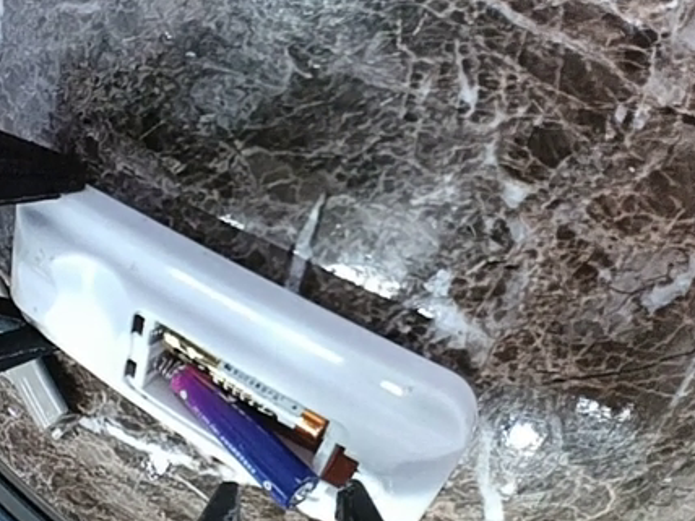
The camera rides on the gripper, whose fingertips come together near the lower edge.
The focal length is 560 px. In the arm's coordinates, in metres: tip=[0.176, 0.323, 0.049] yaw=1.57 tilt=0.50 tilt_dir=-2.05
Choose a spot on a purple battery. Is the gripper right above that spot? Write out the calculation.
Purple battery: pixel (278, 471)
Where the gripper would land: (326, 452)
Error right in the image ≈ -0.009 m
Error up in the image ≈ -0.003 m
Image right, in the arm's axes = (cos(yaw), sin(yaw)) = (cos(1.57), sin(1.57)) = (0.001, 1.000)
Image up, in the arm's axes = (-sin(yaw), cos(yaw)) = (-1.000, 0.001)
Move = error right · image right + error up · image up = -0.009 · (0.001, 1.000) + (-0.003) · (-1.000, 0.001) = (0.003, -0.009) m
Target = tip + move = (0.176, 0.323) + (0.003, -0.009) = (0.179, 0.314) m
Distance to move = √(0.003² + (-0.009)²) = 0.009 m
Lined up (within 0.02 m)? 0.009 < 0.02, so yes
